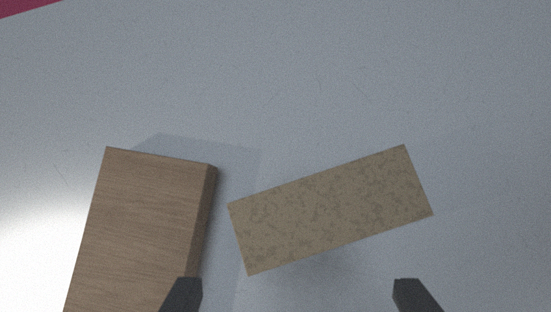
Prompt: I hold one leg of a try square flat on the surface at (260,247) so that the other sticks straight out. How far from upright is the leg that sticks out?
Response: approx. 0°

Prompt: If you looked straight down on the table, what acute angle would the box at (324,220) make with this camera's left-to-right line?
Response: approx. 18°

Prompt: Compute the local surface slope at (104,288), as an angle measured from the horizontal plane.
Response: approx. 0°

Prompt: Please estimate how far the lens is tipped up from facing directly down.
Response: approx. 10°

